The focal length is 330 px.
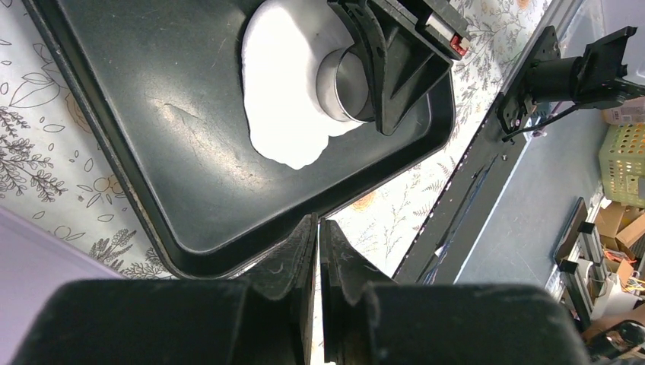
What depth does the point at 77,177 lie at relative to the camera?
20.6 centimetres

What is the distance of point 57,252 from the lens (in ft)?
0.667

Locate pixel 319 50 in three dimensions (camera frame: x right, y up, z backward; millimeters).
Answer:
(-4, 116, -280)

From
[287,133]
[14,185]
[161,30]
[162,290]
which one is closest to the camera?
[162,290]

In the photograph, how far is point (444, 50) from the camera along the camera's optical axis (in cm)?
25.2

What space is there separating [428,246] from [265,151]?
26.9 cm

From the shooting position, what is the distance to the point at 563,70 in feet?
1.515

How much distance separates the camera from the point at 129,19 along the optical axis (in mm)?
209

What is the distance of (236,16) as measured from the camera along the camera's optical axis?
247mm

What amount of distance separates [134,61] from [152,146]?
57 mm

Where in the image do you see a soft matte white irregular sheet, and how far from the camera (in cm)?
(286, 91), 27.3 cm

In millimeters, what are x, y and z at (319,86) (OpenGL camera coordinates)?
(-4, 88, -287)

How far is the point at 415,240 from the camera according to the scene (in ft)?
1.370

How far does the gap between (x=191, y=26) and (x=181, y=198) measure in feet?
0.407

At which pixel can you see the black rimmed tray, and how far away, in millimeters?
(190, 190), 247 millimeters

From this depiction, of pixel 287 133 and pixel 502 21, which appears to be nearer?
pixel 287 133

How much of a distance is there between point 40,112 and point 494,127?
51.5 centimetres

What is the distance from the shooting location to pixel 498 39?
0.458m

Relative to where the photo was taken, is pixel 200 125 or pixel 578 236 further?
pixel 578 236
